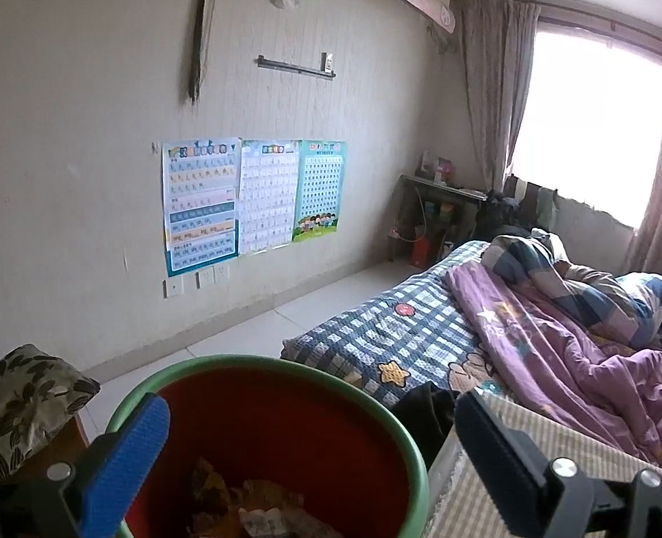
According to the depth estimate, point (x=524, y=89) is 2.17 meters from the camera.
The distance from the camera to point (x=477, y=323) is 1.20 meters.
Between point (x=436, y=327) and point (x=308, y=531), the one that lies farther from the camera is point (x=436, y=327).
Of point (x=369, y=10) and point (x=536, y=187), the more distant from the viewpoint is point (x=536, y=187).
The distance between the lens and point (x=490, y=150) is 2.52 meters.
